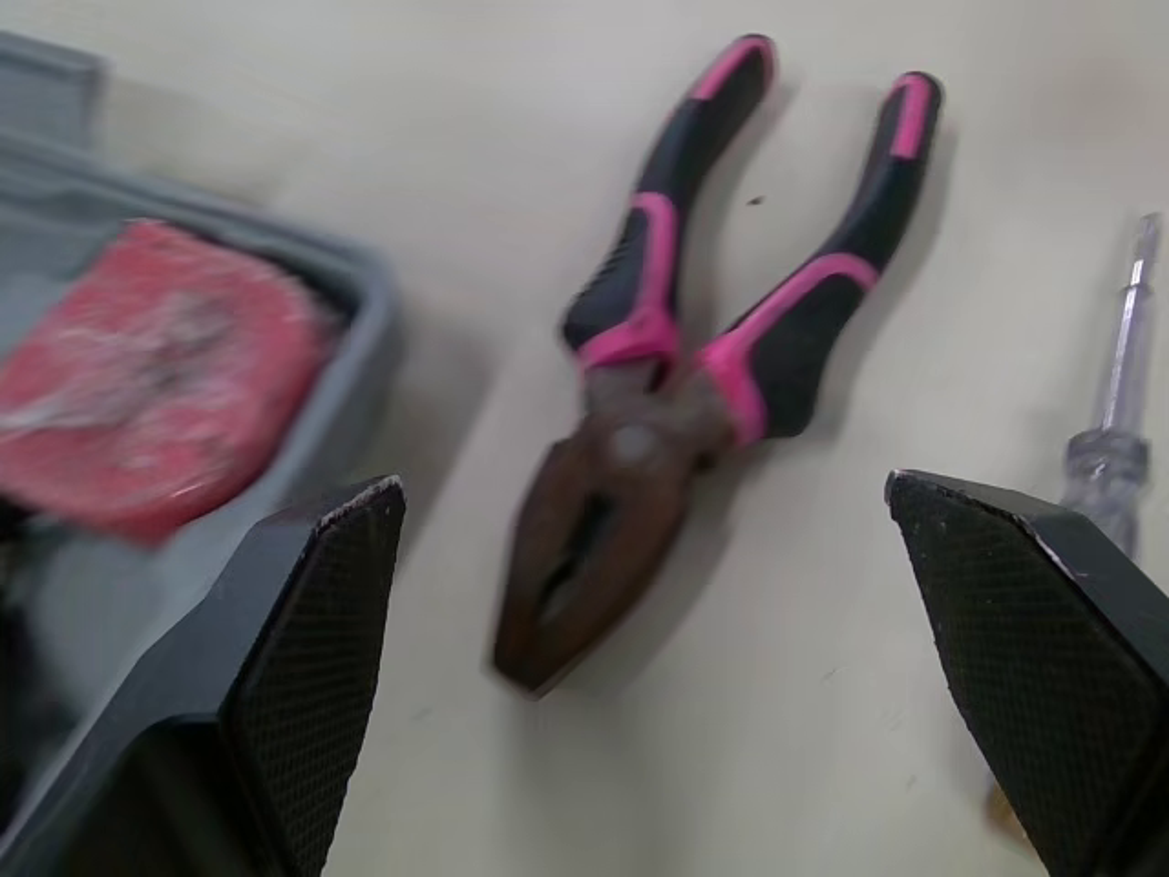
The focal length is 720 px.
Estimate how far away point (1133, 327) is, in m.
0.14
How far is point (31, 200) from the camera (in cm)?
15.9
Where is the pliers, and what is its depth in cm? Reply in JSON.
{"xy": [598, 521], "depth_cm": 11.7}
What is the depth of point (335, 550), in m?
0.08
